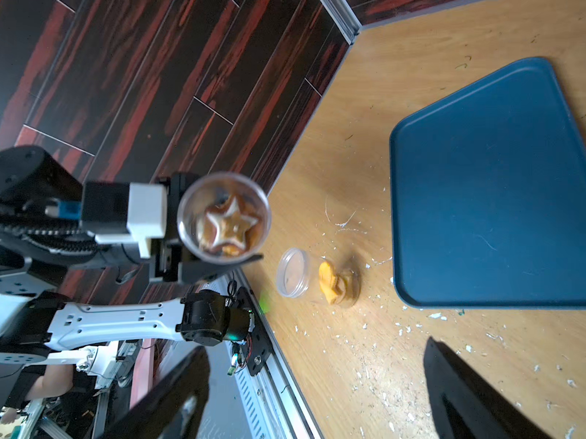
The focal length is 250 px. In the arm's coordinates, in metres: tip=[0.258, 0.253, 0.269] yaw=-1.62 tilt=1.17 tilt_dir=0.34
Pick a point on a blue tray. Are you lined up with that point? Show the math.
Blue tray: pixel (506, 232)
Where the gripper would land if lowered vertically: (480, 374)
Offset right in the picture ≈ 0.069 m
Offset up in the picture ≈ 0.133 m
Picture right, in the arm's axes = (cos(yaw), sin(yaw)) = (cos(-1.62), sin(-1.62)) = (-0.049, -0.999)
Picture up, in the arm's axes = (-sin(yaw), cos(yaw)) = (0.999, -0.049)
Move = offset right × picture right + offset up × picture up = 0.069 × (-0.049, -0.999) + 0.133 × (0.999, -0.049) = (0.129, -0.075) m
Goal = tip + move = (0.258, 0.253) + (0.129, -0.075) = (0.387, 0.178) m
Length of the move = √(0.129² + (-0.075)²) = 0.149 m
Lined up (within 0.02 m)? 0.149 ≥ 0.02, so no
